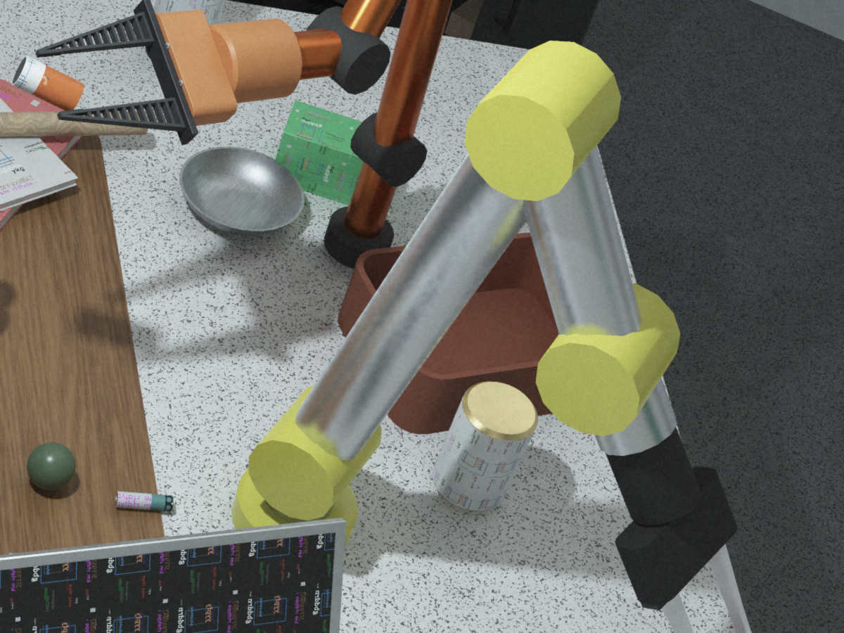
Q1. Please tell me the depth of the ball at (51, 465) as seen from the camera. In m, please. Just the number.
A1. 1.65

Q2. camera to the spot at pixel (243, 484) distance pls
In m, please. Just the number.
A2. 1.70

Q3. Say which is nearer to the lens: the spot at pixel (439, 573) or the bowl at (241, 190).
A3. spot at pixel (439, 573)

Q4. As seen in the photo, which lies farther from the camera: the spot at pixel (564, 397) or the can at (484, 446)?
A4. can at (484, 446)

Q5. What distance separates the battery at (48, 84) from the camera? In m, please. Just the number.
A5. 1.47

